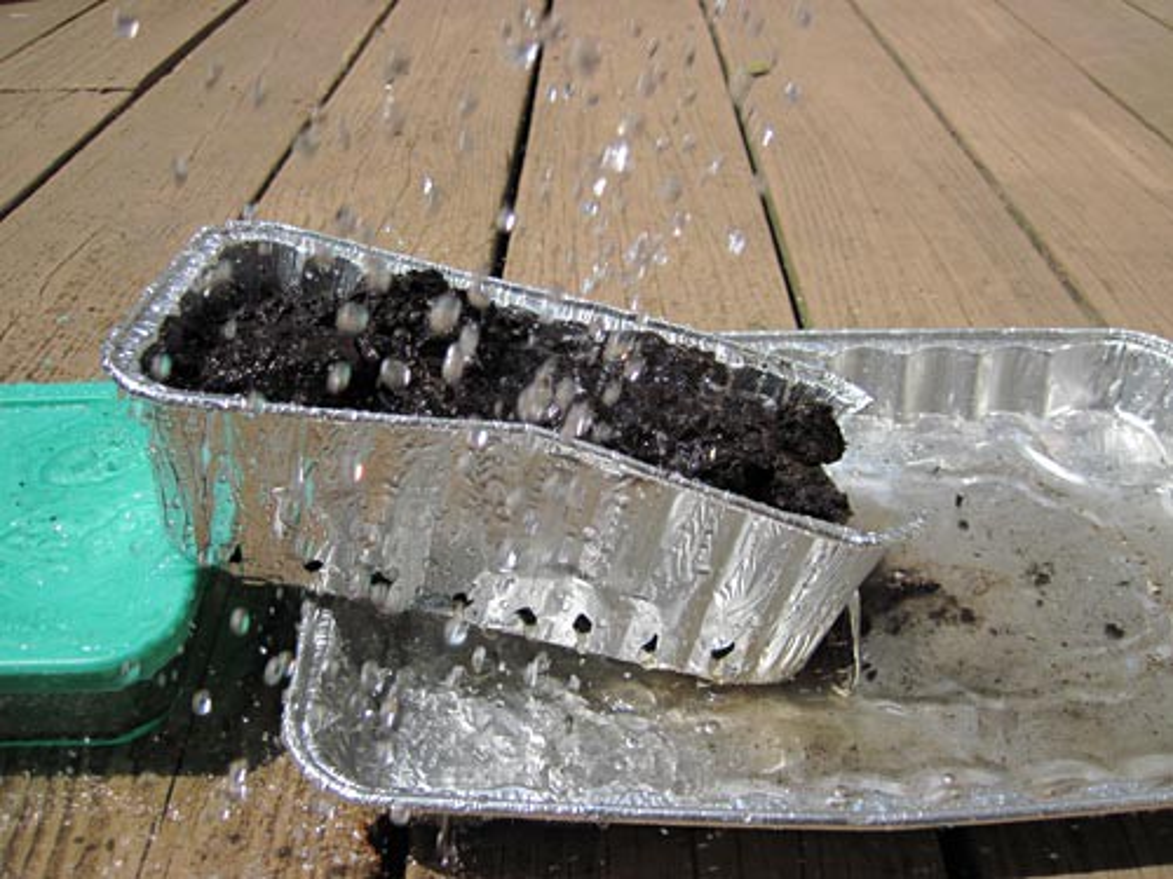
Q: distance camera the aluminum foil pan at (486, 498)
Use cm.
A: 49.3 centimetres.
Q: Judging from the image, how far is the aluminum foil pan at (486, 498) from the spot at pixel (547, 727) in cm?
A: 6.0 centimetres.
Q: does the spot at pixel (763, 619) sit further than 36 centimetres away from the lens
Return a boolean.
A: True
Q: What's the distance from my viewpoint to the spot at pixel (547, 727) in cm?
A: 49.1 centimetres.
